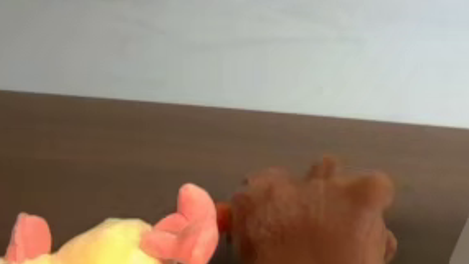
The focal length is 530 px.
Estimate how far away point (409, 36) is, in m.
0.597
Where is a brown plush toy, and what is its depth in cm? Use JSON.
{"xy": [314, 241], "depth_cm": 32.5}
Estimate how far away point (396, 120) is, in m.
0.653
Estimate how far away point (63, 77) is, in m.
0.618
